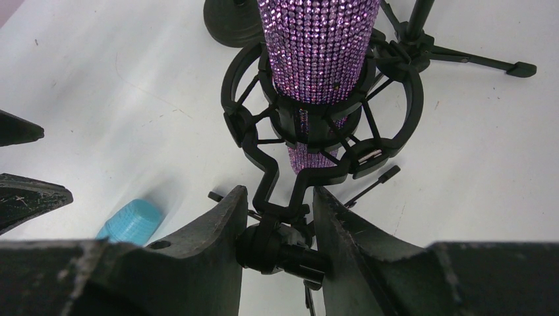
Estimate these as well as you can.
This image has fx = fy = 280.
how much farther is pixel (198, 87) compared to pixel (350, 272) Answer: 29.1 centimetres
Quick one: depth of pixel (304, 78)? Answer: 11.6 centimetres
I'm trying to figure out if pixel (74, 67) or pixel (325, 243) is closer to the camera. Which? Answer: Pixel (325, 243)
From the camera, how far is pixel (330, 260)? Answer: 9.3 centimetres
